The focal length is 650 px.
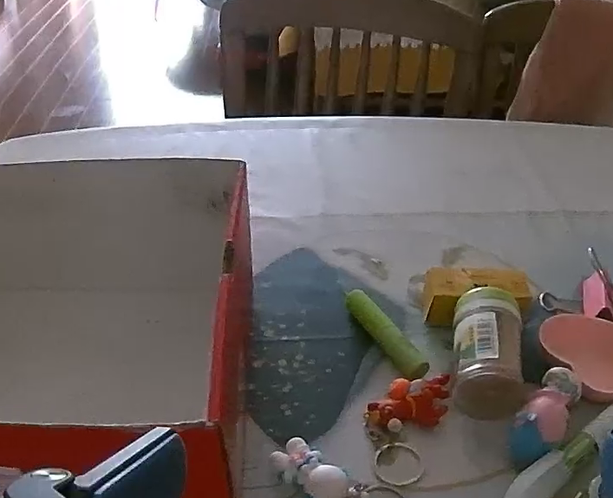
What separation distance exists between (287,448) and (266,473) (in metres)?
0.019

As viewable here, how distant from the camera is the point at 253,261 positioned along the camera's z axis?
0.502m

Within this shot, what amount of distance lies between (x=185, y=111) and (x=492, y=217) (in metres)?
2.042

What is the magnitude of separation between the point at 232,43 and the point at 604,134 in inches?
25.66

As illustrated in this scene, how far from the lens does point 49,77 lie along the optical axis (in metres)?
2.732

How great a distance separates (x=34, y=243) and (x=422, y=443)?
1.008 ft

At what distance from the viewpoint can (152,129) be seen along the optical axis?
0.675 meters

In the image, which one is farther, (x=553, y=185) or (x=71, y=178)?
(x=553, y=185)

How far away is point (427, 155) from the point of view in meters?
0.637

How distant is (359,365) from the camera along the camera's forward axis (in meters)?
0.417

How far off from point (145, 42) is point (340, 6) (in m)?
2.244

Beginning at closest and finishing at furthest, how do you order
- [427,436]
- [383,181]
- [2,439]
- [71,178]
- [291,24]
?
[2,439] < [427,436] < [71,178] < [383,181] < [291,24]

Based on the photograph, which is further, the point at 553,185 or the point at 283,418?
the point at 553,185

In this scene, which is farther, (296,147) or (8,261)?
(296,147)

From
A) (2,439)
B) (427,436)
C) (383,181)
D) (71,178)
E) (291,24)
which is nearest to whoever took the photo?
(2,439)

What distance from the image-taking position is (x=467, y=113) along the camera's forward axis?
109.2 cm

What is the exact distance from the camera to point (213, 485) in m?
0.287

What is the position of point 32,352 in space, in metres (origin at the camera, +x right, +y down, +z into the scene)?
(-0.191, 0.069, 0.417)

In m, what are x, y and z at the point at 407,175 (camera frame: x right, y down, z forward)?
(0.094, -0.070, 0.604)

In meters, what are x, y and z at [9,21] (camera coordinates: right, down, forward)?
(-1.809, -1.360, 3.436)

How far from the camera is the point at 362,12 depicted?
1.054 m

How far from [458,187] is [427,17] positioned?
0.552 m

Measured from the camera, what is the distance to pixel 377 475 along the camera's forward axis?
0.348 m
